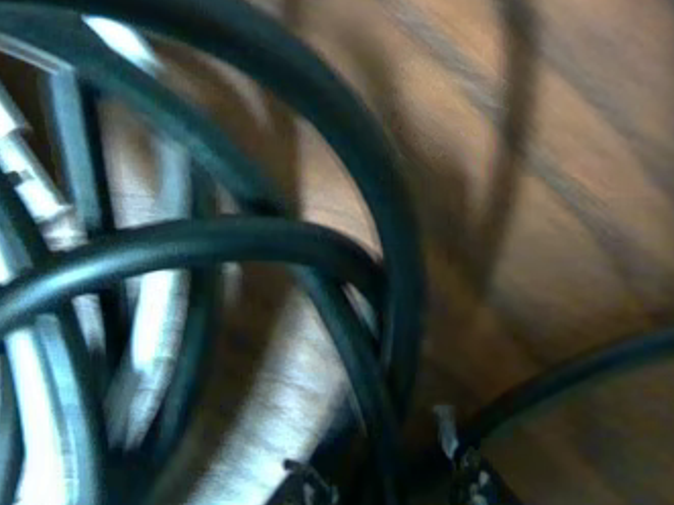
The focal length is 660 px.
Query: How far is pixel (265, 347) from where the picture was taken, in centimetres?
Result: 10.0cm
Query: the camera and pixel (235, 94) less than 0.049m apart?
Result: No
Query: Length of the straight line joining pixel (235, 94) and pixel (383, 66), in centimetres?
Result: 2.2cm
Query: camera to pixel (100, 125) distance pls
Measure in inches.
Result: 3.9in
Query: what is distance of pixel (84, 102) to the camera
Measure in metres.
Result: 0.096m
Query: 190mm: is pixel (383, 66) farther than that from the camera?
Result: No
